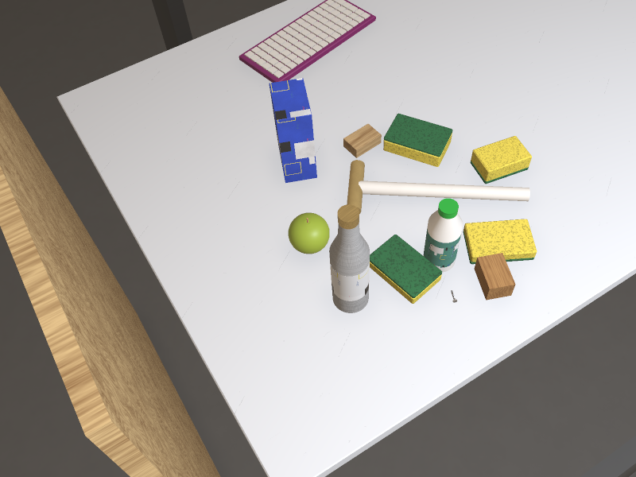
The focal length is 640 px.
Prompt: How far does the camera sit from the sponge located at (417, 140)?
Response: 47.7 inches.

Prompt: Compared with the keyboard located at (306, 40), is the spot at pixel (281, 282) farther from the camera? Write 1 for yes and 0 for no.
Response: 0

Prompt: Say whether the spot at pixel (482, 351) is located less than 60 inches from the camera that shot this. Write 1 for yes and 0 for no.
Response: 1

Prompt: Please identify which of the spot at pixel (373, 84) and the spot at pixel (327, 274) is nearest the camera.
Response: The spot at pixel (327, 274).

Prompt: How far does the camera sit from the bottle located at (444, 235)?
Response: 39.4 inches.

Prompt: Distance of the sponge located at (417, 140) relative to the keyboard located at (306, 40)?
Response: 15.5 inches.

